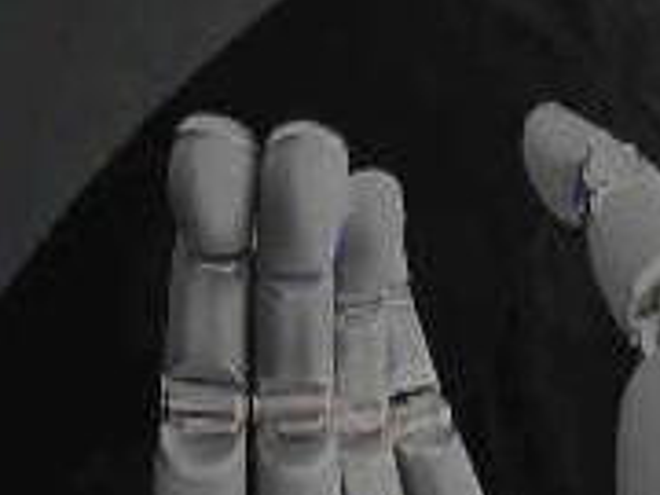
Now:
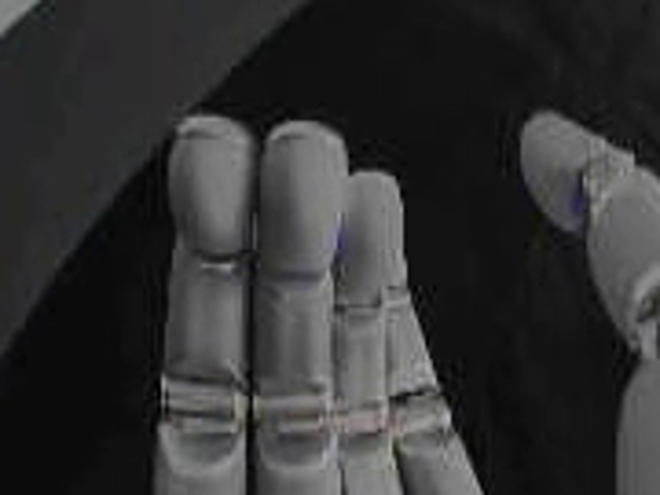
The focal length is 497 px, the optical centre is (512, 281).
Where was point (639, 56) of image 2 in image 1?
[653, 49]
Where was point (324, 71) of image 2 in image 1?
[340, 41]
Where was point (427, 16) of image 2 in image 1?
out of view
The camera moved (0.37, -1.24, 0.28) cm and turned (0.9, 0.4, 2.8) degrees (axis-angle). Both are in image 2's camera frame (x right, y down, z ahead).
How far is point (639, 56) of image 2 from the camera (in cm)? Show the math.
Same point in image 1: (653, 49)
Lens distortion: too large to triangulate
Estimated depth ≈ 112.0 cm
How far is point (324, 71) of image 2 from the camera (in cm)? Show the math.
Same point in image 1: (340, 41)
Lens distortion: too large to triangulate
Estimated depth ≈ 64.5 cm
